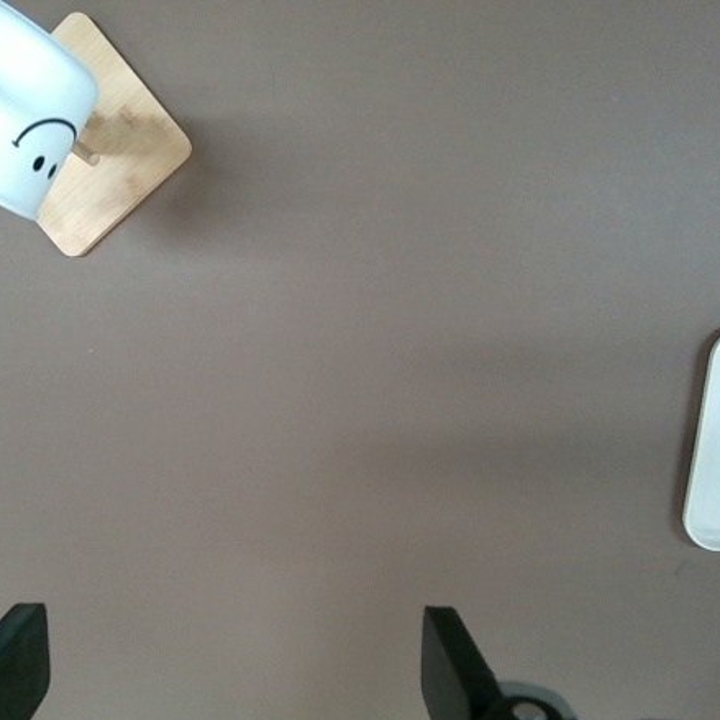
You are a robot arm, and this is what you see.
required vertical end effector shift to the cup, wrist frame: up by 0.182 metres
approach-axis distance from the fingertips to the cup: 0.177 metres
